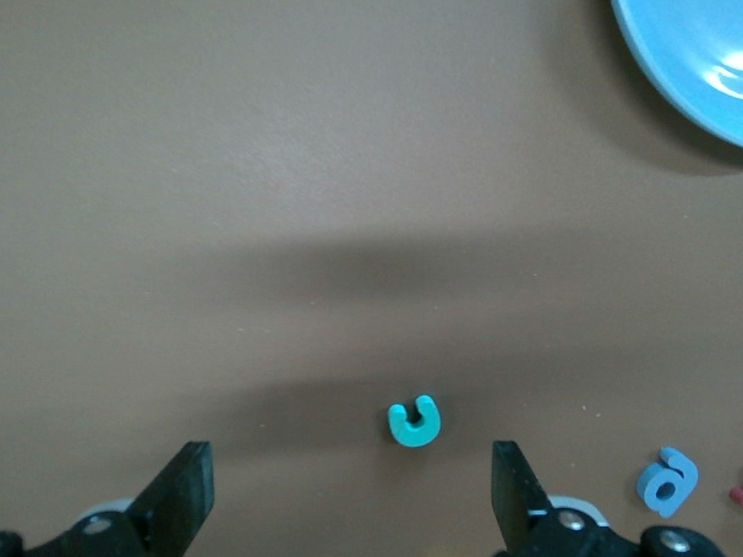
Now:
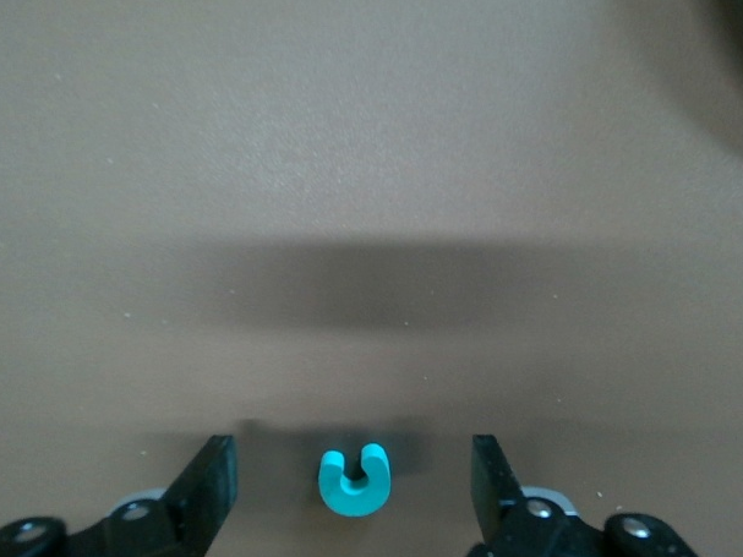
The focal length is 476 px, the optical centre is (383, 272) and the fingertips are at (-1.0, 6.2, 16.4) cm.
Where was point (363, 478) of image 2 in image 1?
[420, 419]
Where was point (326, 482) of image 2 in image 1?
[394, 425]
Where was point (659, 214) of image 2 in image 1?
[600, 208]
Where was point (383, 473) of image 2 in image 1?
[434, 413]
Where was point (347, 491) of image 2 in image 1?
[410, 430]
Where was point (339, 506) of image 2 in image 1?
[406, 440]
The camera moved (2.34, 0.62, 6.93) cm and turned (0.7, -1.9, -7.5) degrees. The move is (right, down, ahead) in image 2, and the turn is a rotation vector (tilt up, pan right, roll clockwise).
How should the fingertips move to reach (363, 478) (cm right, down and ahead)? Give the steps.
Match in image 1: (420, 419)
Lens distortion: small
Without the rotation = (420, 419) rotated by (-0.7, 1.9, 7.5) degrees = (416, 430)
Parallax in x = 416 - 363 = 53 px
Pixels from centre = 416 - 383 = 33 px
Depth = (focal length * move right - pixels from centre * move ahead) / parallax = (476 * 2.34 - 33 * 6.93) / 53 = (1113.84 - 228.69) / 53 = 885.15 / 53 = 16.7 cm
Right of the camera = (x - centre x) * depth / focal length = (363 - 383) * 16.7 / 476 = -0.7 cm
Down from the camera = (y - centre y) * depth / focal length = (478 - 272) * 16.7 / 476 = 7.2 cm
Offset = (right, down, depth) - fingertips = (-0.7, 7.2, 16.7) - (-1.0, 6.2, 16.4) = (0.3, 1.0, 0.3) cm
Would the fingertips close on that exact spot? maybe
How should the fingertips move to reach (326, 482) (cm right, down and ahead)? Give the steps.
Match in image 1: (394, 425)
Lens distortion: small
Without the rotation = (394, 425) rotated by (-0.7, 1.9, 7.5) degrees = (389, 433)
Parallax in x = 389 - 326 = 63 px
Pixels from centre = 389 - 383 = 6 px
Depth = (focal length * move right - pixels from centre * move ahead) / parallax = (476 * 2.34 - 6 * 6.93) / 63 = (1113.84 - 41.58) / 63 = 1072.26 / 63 = 17.0 cm
Right of the camera = (x - centre x) * depth / focal length = (326 - 383) * 17.0 / 476 = -2.0 cm
Down from the camera = (y - centre y) * depth / focal length = (482 - 272) * 17.0 / 476 = 7.5 cm
Offset = (right, down, depth) - fingertips = (-2.0, 7.5, 17.0) - (-1.0, 6.2, 16.4) = (-1.0, 1.3, 0.6) cm
Would the fingertips close on that exact spot? maybe
